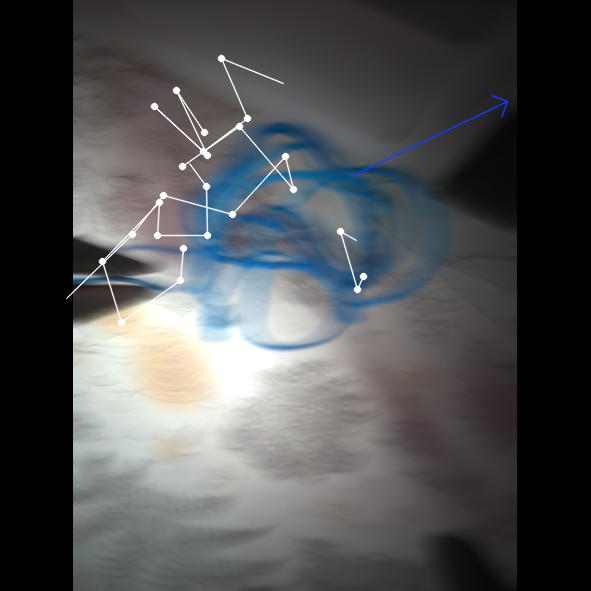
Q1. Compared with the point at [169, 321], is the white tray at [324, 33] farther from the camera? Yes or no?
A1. No.

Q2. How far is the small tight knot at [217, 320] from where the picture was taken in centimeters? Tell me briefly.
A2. 11.2 centimetres or so.

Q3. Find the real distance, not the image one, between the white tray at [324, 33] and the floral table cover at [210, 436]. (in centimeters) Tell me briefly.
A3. approx 15.3 centimetres

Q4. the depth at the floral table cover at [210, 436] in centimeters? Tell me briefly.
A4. 12.3 centimetres from the camera.

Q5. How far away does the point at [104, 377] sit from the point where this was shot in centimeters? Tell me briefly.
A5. About 12.3 centimetres.

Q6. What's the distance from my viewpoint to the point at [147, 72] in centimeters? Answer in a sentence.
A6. The camera is 9.6 centimetres from the point at [147, 72].

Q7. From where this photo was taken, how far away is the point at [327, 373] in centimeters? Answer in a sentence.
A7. That's 11.2 centimetres.

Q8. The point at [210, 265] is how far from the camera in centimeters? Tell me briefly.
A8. Around 10.7 centimetres.

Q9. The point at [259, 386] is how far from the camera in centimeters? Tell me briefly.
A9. About 11.6 centimetres from the camera.

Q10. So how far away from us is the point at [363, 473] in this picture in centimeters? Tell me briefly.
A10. Maybe 11.9 centimetres.

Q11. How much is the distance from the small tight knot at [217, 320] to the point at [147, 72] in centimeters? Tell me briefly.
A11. Approximately 10.9 centimetres.

